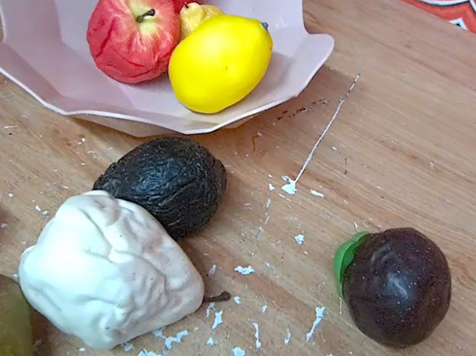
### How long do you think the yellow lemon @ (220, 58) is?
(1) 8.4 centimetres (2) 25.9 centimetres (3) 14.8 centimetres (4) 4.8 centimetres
(1) 8.4 centimetres

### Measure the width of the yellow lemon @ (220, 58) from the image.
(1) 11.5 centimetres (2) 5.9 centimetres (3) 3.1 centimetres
(2) 5.9 centimetres

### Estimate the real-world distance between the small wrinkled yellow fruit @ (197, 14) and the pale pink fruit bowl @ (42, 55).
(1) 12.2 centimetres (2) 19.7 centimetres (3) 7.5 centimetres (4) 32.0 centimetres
(1) 12.2 centimetres

